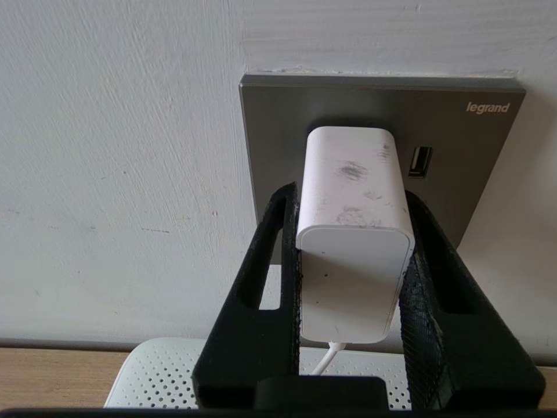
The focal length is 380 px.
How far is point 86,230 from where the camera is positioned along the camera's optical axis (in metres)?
0.18

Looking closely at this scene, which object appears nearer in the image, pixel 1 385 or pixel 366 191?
pixel 366 191

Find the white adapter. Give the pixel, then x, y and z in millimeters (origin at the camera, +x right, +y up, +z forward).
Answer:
(353, 191), at (20, 5, 101)

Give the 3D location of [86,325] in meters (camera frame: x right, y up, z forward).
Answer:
(-0.120, -0.074, 0.247)

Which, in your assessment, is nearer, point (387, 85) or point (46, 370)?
point (387, 85)

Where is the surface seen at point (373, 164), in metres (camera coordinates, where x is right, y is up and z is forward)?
(0.028, 0.013, 0.107)

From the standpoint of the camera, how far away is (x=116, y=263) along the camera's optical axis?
19.9 cm

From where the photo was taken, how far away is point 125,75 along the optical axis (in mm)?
126

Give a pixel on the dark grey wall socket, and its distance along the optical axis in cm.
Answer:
(462, 150), 12.0 cm

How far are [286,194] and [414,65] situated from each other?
56mm

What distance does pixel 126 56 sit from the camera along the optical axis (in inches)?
4.77

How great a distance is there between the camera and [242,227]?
0.17 metres

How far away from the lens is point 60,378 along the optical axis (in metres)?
0.24

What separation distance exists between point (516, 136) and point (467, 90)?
0.03 metres

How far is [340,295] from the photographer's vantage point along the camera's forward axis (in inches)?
4.34

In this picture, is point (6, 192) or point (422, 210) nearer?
point (422, 210)

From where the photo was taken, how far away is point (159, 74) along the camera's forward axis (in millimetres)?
124

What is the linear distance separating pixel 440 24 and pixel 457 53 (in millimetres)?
11
